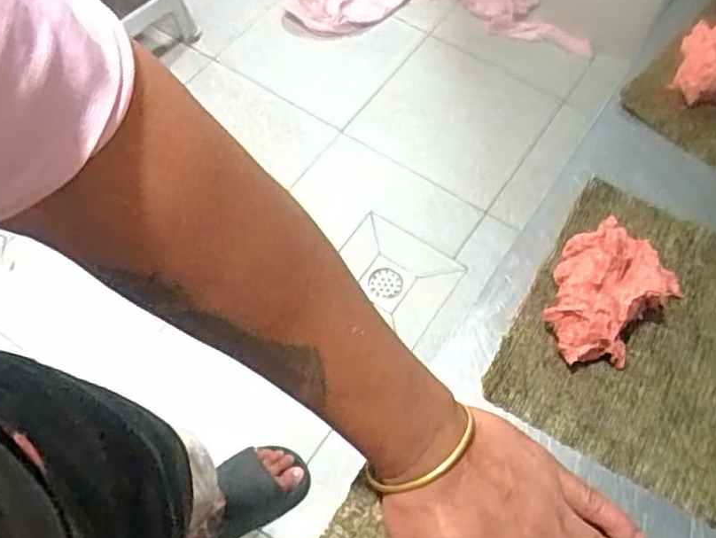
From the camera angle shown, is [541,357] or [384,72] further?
[384,72]

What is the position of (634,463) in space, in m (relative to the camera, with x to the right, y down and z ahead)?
(0.173, 0.121, 0.406)

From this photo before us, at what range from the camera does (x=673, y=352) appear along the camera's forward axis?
442 mm

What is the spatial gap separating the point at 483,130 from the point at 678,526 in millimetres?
1202

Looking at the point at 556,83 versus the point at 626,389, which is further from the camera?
the point at 556,83

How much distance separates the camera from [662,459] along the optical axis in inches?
16.03

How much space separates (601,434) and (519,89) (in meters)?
1.299

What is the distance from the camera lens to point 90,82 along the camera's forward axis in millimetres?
228

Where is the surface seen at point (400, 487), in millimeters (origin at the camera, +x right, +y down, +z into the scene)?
(23, 119, 362)

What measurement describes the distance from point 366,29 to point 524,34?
16.46 inches

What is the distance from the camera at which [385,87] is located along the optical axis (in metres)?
1.617

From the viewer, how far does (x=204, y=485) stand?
0.762 metres

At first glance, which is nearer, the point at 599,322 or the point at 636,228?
the point at 599,322

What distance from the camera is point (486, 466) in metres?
0.366

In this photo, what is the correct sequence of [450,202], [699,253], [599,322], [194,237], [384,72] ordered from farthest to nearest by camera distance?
[384,72], [450,202], [699,253], [599,322], [194,237]

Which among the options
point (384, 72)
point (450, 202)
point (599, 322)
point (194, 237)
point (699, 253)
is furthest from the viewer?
point (384, 72)

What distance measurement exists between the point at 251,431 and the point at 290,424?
7.3 cm

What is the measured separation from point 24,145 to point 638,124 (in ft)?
1.526

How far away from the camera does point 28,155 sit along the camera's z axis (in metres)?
0.219

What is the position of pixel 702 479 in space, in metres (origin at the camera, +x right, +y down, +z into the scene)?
(0.213, 0.131, 0.401)

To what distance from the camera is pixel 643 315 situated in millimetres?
452

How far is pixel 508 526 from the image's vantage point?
35.3cm

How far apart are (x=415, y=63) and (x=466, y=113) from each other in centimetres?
23.0
